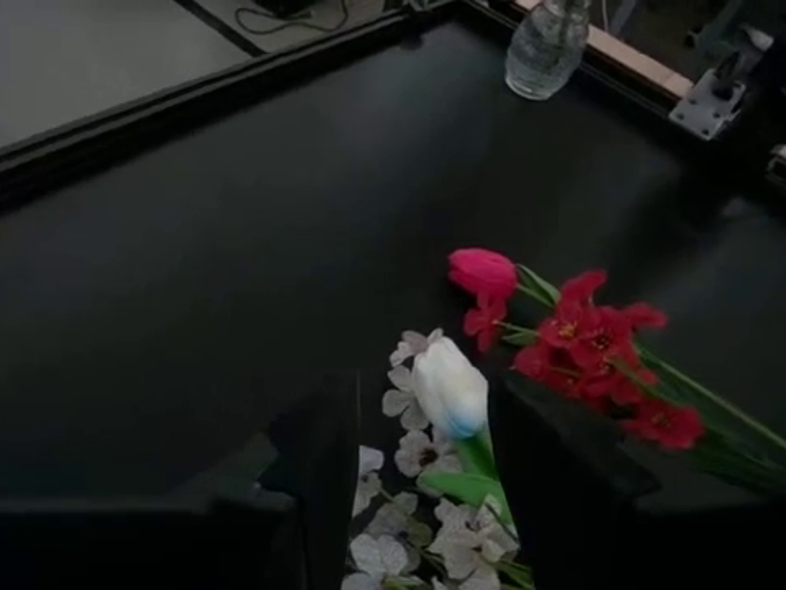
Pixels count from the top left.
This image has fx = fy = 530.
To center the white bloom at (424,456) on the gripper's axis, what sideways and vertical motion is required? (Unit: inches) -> right: 0.5 in and down: 4.5 in
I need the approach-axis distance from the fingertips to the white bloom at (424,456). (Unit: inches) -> 5.2 in
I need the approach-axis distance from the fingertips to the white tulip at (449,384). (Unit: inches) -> 4.9 in
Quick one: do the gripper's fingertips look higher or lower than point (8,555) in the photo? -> higher
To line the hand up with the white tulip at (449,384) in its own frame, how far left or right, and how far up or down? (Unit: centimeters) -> right: 2.3 cm and down: 6.7 cm
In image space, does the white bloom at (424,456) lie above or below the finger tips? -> below
